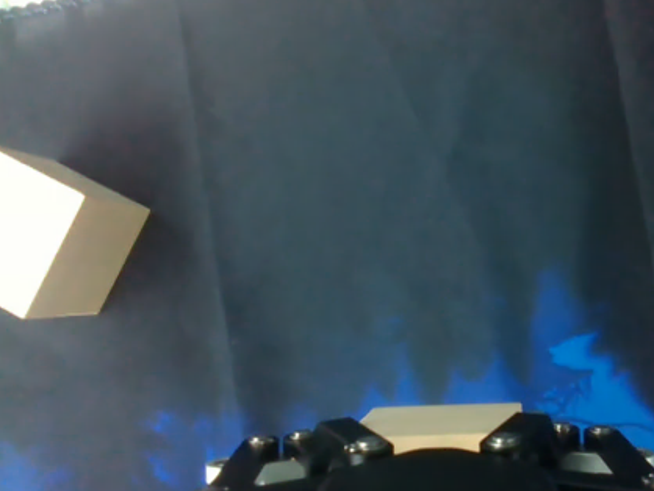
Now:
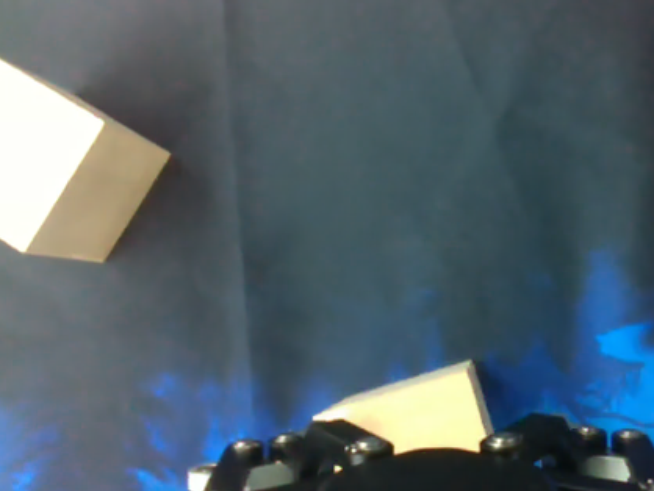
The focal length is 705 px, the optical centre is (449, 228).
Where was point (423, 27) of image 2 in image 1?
[371, 75]
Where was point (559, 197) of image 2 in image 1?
[507, 224]
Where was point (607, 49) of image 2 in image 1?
[541, 83]
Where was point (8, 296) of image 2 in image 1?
[13, 351]
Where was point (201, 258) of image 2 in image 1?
[185, 304]
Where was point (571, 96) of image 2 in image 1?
[511, 129]
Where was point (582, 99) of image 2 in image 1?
[522, 131]
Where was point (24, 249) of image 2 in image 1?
[23, 315]
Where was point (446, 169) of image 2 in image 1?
[402, 205]
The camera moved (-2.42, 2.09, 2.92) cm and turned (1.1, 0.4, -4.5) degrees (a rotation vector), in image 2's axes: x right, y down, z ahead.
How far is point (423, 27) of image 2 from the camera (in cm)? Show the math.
Match in image 1: (371, 75)
Lens distortion: small
Corrected for the turn = (371, 75) rotated by (-1.1, -0.4, 4.5) degrees = (378, 83)
Parallax in y = 83 - 27 = 56 px
Pixels from centre = 83 - 228 = -145 px
Depth = (focal length * move down - pixels from centre * move ahead) / parallax = (705 * 2.09 - (-145) * 2.92) / 56 = (1473.45 - (-423.4)) / 56 = 1896.85 / 56 = 33.9 cm
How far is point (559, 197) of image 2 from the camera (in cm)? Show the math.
Match in image 1: (507, 224)
Lens distortion: small
Corrected for the turn = (507, 224) rotated by (-1.1, -0.4, 4.5) degrees = (502, 242)
Parallax in x = 502 - 559 = -57 px
Pixels from centre = 502 - 449 = 53 px
Depth = (focal length * move right - pixels from centre * move ahead) / parallax = (705 * (-2.42) - 53 * 2.92) / (-57) = (-1706.1 - 154.76) / (-57) = -1860.86 / (-57) = 32.6 cm
